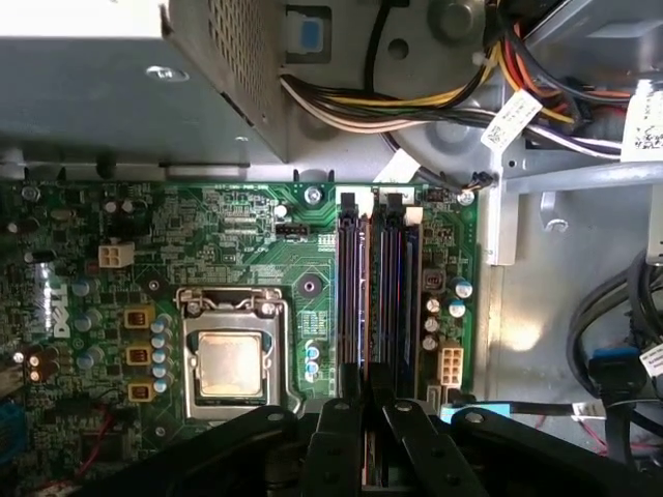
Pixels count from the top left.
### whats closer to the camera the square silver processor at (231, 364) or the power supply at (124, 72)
The power supply

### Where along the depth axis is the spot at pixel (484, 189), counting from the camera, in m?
0.201 m

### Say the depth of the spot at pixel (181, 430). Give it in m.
0.205 m

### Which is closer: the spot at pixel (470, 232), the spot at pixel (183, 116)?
The spot at pixel (183, 116)

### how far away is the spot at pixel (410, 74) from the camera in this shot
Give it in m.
0.197 m

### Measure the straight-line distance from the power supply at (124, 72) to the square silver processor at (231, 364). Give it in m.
0.158 m

